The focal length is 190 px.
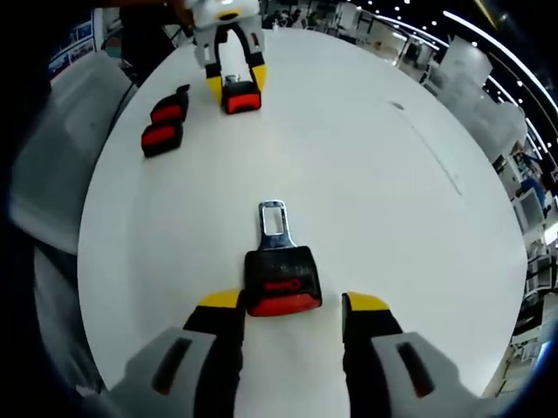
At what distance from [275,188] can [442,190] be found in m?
0.270

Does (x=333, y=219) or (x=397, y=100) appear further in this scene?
(x=397, y=100)

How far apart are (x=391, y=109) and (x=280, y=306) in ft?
1.407

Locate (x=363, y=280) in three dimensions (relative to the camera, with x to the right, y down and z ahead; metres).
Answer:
(0.069, 0.059, 0.145)

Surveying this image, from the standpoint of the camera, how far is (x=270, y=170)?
0.185m

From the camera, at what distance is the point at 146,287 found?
11.7 cm

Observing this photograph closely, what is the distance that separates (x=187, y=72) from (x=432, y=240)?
58.4cm

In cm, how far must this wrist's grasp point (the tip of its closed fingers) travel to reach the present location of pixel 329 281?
3.7

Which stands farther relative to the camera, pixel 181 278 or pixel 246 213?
pixel 246 213

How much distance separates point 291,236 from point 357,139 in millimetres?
173

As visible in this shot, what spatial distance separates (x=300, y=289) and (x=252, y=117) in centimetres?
21.6

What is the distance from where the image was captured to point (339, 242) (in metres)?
0.159

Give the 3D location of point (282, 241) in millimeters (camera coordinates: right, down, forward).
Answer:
(-2, 22, 143)

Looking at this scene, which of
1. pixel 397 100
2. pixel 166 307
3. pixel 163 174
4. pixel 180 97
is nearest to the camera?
pixel 166 307

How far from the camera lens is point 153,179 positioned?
164 millimetres

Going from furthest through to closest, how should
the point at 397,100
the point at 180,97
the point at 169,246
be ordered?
the point at 397,100
the point at 180,97
the point at 169,246

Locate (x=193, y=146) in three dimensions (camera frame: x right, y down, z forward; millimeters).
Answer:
(-109, -79, 190)

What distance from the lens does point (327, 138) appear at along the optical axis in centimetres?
22.0

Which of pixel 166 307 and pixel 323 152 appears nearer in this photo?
pixel 166 307

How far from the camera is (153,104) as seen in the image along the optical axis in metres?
0.234

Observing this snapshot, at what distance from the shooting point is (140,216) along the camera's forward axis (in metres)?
0.144

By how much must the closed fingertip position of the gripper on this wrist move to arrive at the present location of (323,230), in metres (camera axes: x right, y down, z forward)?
(0.030, -0.047, 0.037)

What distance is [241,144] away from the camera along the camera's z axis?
197 millimetres

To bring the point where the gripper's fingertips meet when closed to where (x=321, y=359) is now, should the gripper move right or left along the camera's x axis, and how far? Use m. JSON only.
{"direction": "right", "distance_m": 0.025}

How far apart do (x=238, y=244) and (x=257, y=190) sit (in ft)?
0.180

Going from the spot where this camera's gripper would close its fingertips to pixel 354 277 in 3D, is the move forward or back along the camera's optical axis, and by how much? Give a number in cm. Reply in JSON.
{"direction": "forward", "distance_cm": 2.1}

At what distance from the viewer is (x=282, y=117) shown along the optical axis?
230mm
